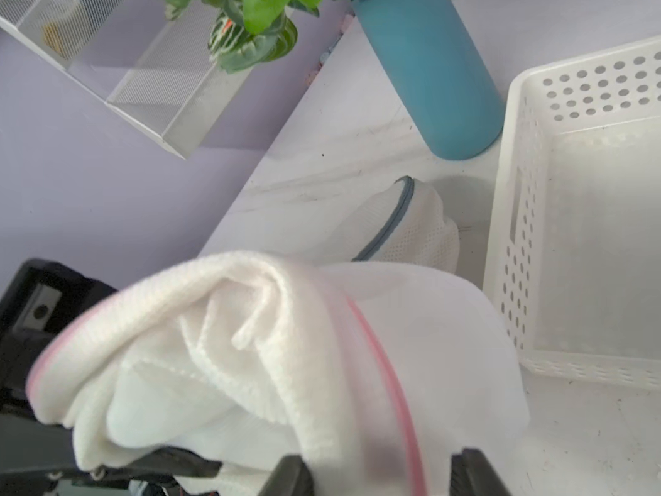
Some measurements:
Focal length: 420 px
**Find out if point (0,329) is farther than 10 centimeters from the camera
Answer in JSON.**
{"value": true}

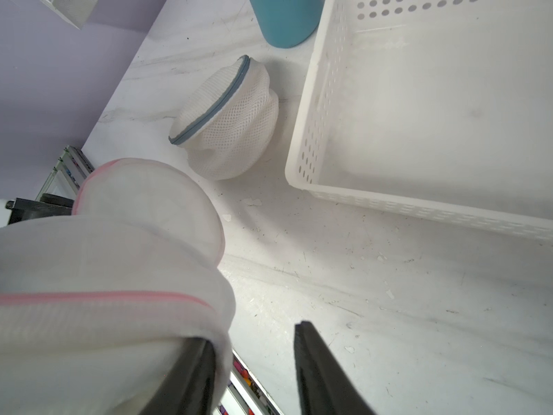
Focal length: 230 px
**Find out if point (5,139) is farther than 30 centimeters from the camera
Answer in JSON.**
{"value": true}

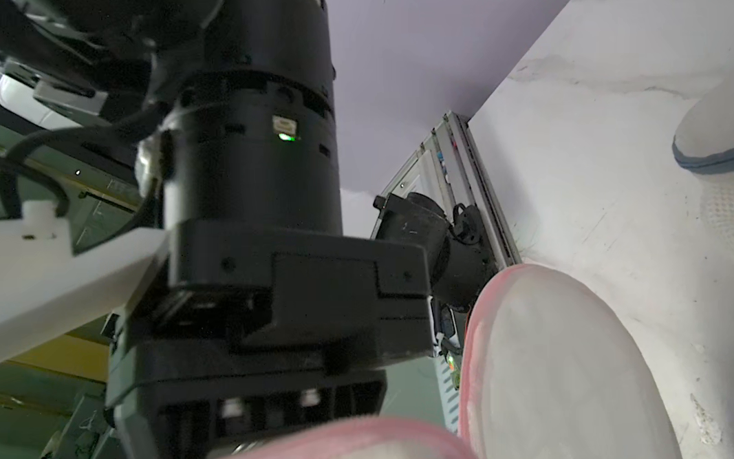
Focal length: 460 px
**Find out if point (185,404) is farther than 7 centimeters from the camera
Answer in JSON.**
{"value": true}

